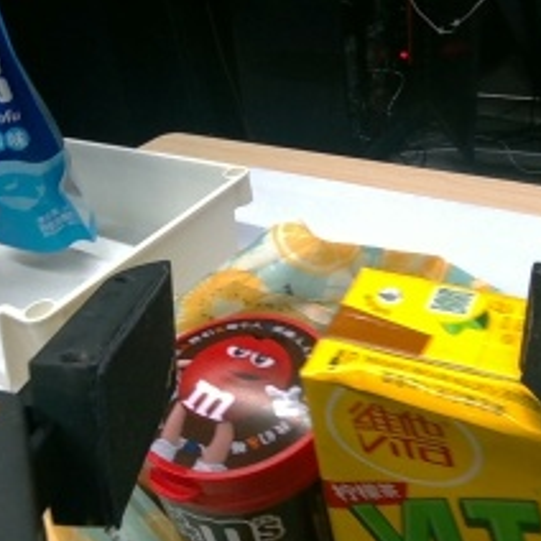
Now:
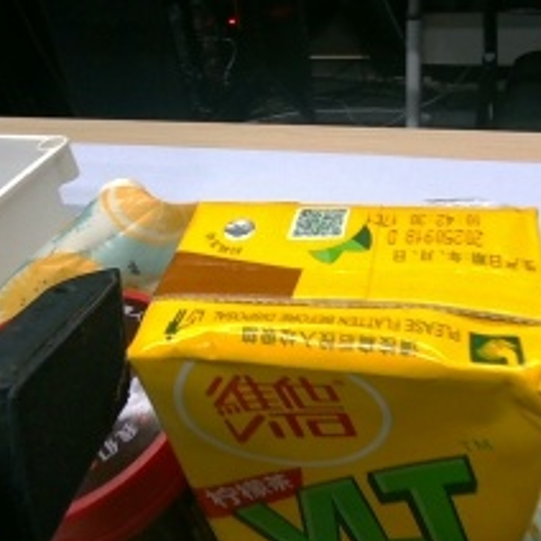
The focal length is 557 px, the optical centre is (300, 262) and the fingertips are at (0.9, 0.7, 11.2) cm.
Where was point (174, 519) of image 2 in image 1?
[301, 503]
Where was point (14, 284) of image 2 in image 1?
[198, 289]
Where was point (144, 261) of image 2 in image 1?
[297, 285]
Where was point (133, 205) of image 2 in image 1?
[296, 239]
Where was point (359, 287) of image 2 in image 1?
[472, 357]
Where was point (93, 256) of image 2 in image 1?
[258, 275]
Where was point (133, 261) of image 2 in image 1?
[289, 284]
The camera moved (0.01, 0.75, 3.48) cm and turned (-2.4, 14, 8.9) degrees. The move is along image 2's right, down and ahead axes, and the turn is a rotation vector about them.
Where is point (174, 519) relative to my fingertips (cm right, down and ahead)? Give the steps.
In image 1: (301, 503)
Lens distortion: small
Without the rotation = (301, 503) rotated by (2.4, -14, -8.9) degrees = (200, 488)
Parallax in y = 488 − 519 = -31 px
Pixels from centre = 488 − 262 = 226 px
Depth = (focal length × move down − pixels from centre × move ahead) / parallax = (557 × 0.75 − 226 × 3.48) / (-31) = (417.75 − 786.48) / (-31) = -368.73 / (-31) = 11.9 cm
Right of the camera = (x − centre x) × depth / focal length = (174 − 300) × 11.9 / 557 = -2.7 cm
Down from the camera = (y − centre y) × depth / focal length = (519 − 262) × 11.9 / 557 = 5.5 cm
Offset = (right, down, depth) − fingertips = (-2.7, 5.5, 11.9) − (0.9, 0.7, 11.2) = (-3.6, 4.8, 0.7) cm
Would closing now pinch that exact spot? no
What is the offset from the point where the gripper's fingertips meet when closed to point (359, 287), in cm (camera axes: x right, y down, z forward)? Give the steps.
In image 1: (472, 357)
Lens distortion: small
Without the rotation = (472, 357) rotated by (2.4, -14, -8.9) degrees = (341, 313)
Parallax in y = 313 − 287 = 26 px
Pixels from centre = 313 − 262 = 51 px
Depth = (focal length × move down − pixels from centre × move ahead) / parallax = (557 × 0.75 − 51 × 3.48) / 26 = (417.75 − 177.48) / 26 = 240.27 / 26 = 9.2 cm
Right of the camera = (x − centre x) × depth / focal length = (359 − 300) × 9.2 / 557 = 1.0 cm
Down from the camera = (y − centre y) × depth / focal length = (287 − 262) × 9.2 / 557 = 0.4 cm
Offset = (right, down, depth) − fingertips = (1.0, 0.4, 9.2) − (0.9, 0.7, 11.2) = (0.1, -0.3, -2.0) cm
Would closing now pinch that exact spot? yes
